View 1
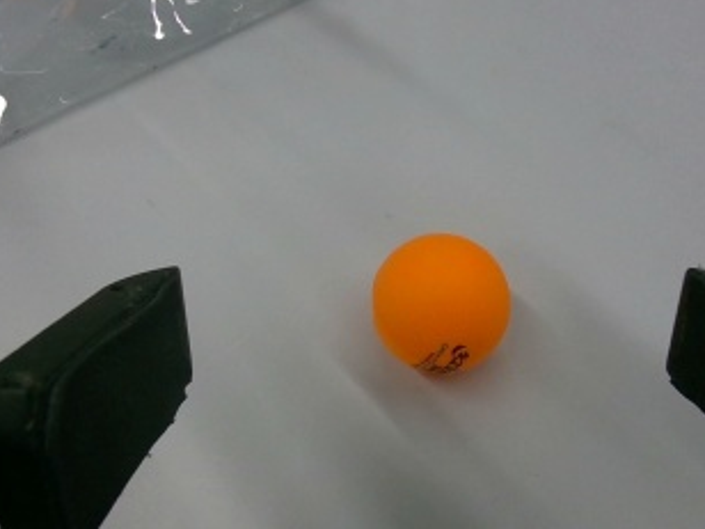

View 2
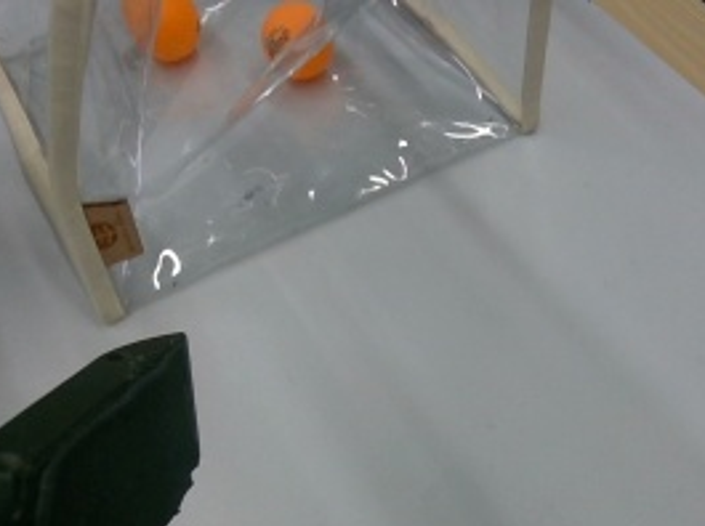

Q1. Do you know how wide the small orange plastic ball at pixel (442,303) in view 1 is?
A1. approximately 38mm

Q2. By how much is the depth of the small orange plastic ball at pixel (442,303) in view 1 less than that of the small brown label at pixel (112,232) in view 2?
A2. 119mm

